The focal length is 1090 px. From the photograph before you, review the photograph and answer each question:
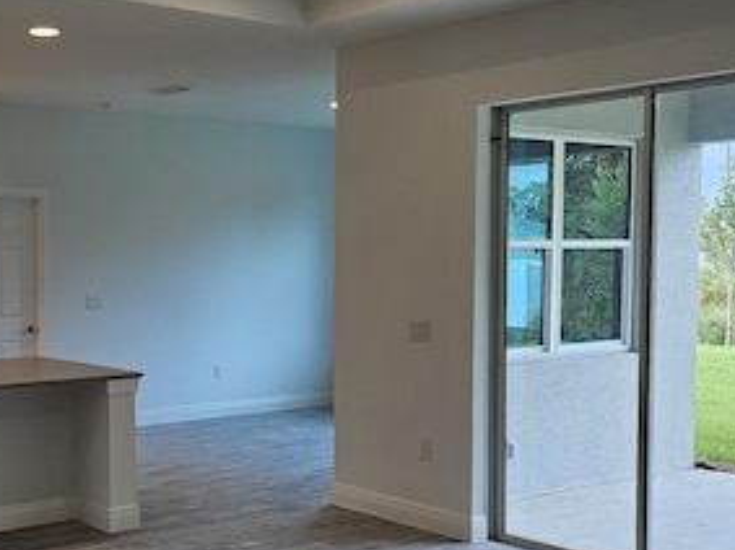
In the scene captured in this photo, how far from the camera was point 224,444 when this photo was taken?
8.37 meters

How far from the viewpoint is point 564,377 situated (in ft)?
18.9

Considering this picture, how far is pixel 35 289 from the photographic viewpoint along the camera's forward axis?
8694 mm

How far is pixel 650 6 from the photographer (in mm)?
5068

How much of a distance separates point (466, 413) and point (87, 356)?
13.9ft

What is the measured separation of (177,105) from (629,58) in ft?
14.9

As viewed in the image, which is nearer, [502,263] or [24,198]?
[502,263]

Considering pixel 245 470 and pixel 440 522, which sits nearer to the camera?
pixel 440 522

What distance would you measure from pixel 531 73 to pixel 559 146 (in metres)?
0.45

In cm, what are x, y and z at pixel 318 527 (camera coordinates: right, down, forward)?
(-27, 137, 590)

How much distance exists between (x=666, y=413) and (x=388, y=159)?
6.62 feet

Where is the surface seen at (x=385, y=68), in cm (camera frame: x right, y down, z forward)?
(9, -113, 615)

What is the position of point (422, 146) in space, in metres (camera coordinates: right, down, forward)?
(0.28, -0.68, 5.99)

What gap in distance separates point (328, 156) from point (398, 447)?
5.20 m

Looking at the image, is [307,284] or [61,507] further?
[307,284]

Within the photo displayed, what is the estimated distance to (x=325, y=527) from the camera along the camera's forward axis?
5907 mm

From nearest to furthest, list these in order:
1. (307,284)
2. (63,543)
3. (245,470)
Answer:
(63,543) → (245,470) → (307,284)

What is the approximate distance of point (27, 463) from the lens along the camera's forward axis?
5715mm

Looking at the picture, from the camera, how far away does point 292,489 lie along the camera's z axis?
270 inches

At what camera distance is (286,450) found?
27.0 feet

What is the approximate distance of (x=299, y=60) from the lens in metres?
6.76

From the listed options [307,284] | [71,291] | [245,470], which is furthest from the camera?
[307,284]

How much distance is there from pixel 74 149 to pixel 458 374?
4.49 m
